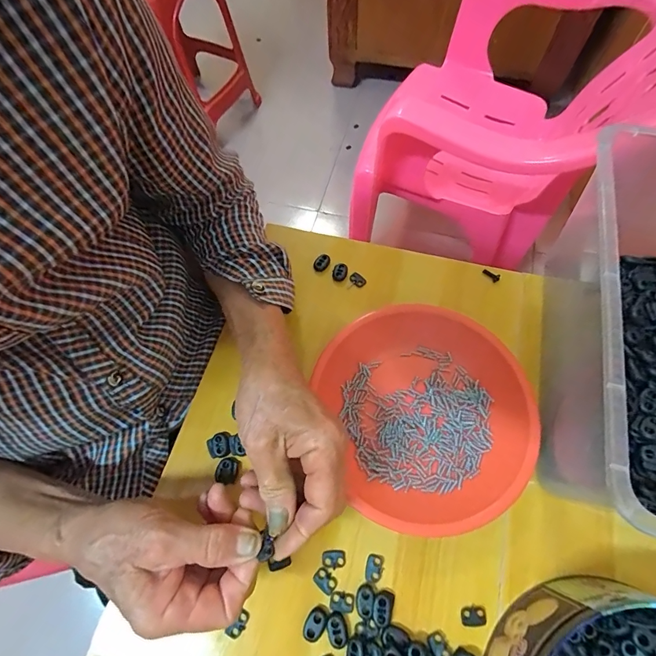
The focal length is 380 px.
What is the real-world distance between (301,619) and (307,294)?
284 mm

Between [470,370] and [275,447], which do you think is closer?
[275,447]

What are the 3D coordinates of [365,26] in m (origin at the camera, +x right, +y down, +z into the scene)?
(0.110, -0.862, 1.069)

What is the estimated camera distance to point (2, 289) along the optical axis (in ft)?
0.61

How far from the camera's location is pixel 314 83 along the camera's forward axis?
56.97 inches

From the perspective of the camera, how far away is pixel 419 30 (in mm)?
945

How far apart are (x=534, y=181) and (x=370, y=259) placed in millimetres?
468

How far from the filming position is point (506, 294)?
405 millimetres

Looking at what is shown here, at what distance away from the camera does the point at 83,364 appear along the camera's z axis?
29.1 centimetres

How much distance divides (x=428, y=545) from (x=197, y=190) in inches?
13.67

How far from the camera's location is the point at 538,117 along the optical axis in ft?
2.44

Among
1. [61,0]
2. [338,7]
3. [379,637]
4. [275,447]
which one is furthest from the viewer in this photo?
[338,7]

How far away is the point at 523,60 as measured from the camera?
1004 millimetres

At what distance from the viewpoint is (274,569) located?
0.31 m

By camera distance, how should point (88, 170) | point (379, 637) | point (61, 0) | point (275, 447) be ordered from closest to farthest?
point (61, 0)
point (88, 170)
point (275, 447)
point (379, 637)

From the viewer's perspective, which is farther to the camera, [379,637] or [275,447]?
[379,637]

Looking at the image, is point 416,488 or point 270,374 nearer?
point 270,374

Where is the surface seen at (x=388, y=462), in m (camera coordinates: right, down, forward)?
(0.054, 0.118, 0.335)

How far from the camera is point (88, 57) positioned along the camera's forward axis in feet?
0.59

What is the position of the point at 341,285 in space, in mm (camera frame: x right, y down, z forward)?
(15, -47, 415)

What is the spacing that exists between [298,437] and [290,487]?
0.04m

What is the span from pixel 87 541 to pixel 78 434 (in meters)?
0.11

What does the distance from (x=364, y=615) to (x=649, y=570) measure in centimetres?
22.7
